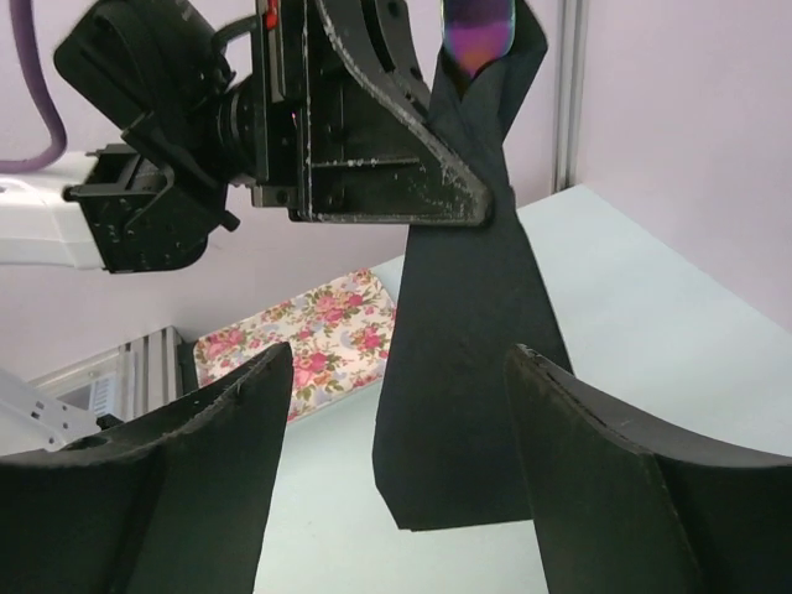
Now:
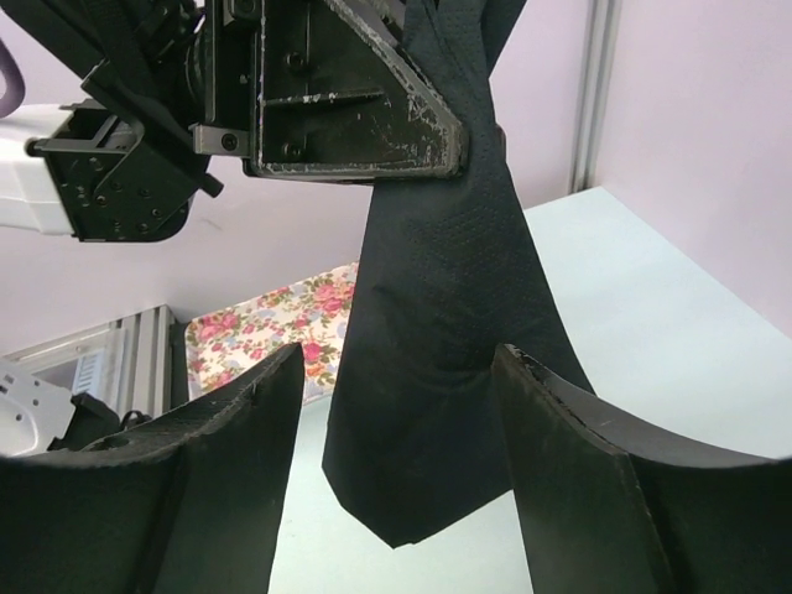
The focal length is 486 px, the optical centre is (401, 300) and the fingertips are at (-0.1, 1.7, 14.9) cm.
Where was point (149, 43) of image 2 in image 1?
[187, 102]
